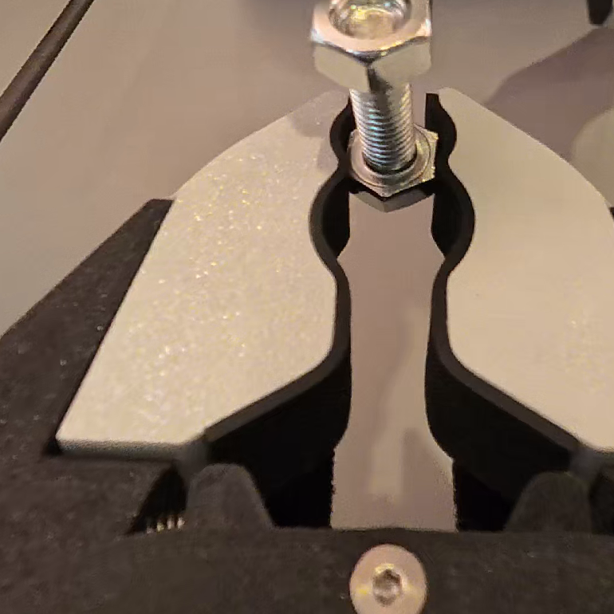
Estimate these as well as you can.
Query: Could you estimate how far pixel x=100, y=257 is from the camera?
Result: 90 mm.
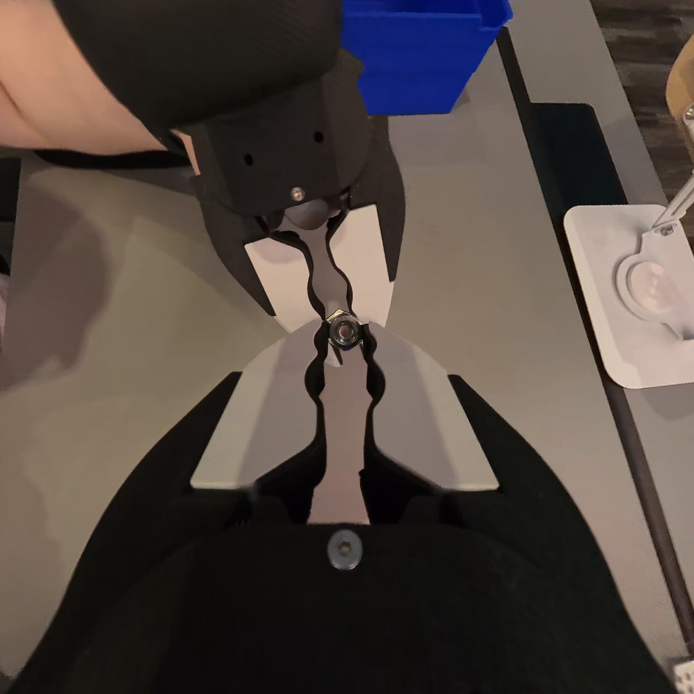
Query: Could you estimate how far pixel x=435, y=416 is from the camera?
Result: 79 mm.
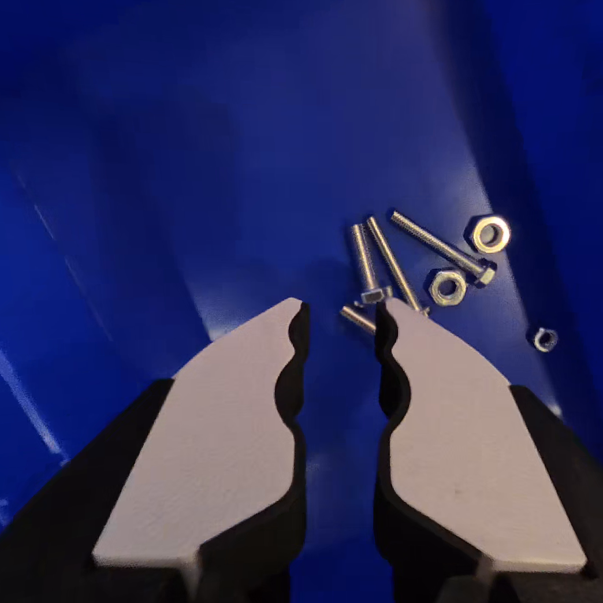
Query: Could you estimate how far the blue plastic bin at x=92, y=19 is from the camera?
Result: 174 mm.
